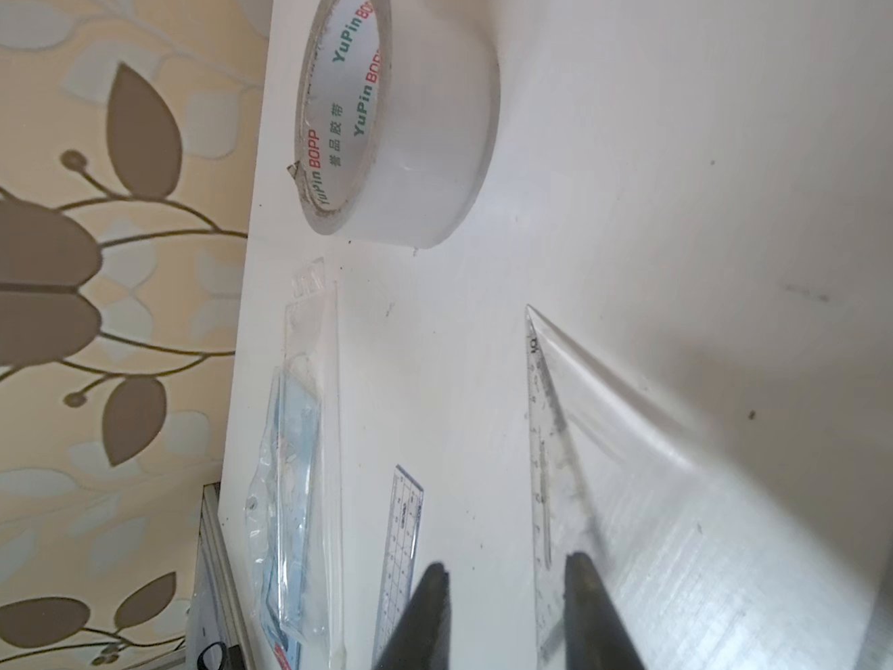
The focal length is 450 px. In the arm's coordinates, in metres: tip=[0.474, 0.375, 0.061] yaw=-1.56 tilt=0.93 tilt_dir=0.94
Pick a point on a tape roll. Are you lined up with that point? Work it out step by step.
Tape roll: at (398, 97)
Spot straight below the gripper: (630, 525)
Error right in the image ≈ -0.057 m
Error up in the image ≈ 0.122 m
Image right, in the arm's axes = (cos(yaw), sin(yaw)) = (cos(-1.56), sin(-1.56)) = (0.011, -1.000)
Image up, in the arm's axes = (-sin(yaw), cos(yaw)) = (1.000, 0.011)
Move = error right × image right + error up × image up = -0.057 × (0.011, -1.000) + 0.122 × (1.000, 0.011) = (0.121, 0.058) m
Goal = tip + move = (0.474, 0.375) + (0.121, 0.058) = (0.595, 0.433) m
Length of the move = √(0.121² + 0.058²) = 0.134 m
Lined up (within 0.02 m)? 0.134 ≥ 0.02, so no
